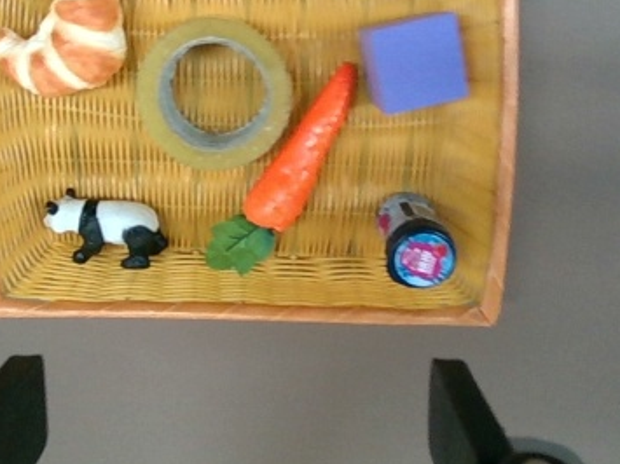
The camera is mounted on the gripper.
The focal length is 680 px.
[request] If a flashlight at the croissant were aimed straight at the tape, which way across the photo would its beam point, right or left?
[reply] Right
[request] Starting at the tape in the picture, which direction, right or left, leads horizontally to the croissant?
[reply] Left
[request] Suppose you tipped the photo onto its side so its top edge faced right. Which of the croissant or the tape would sit nearer the left edge?
[reply] The tape
